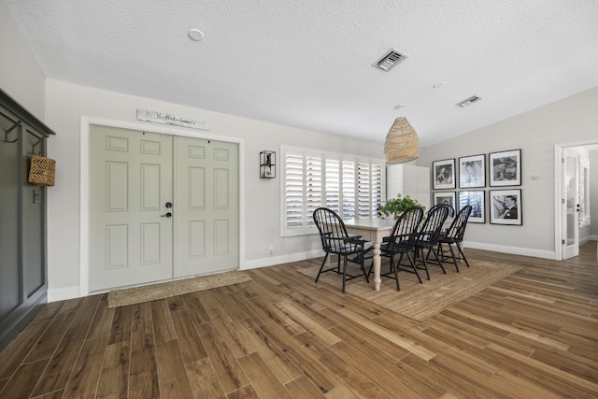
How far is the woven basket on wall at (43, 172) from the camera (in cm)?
233.8
